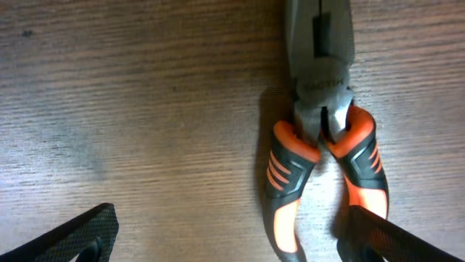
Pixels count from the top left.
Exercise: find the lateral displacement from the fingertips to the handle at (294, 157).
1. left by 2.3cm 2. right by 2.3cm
2.
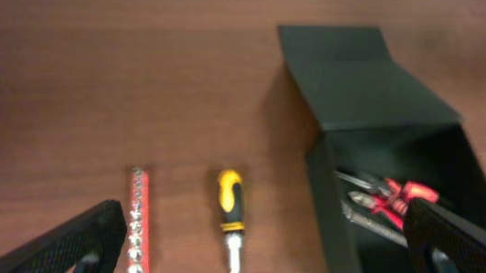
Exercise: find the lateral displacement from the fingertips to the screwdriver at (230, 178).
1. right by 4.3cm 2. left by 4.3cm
2.
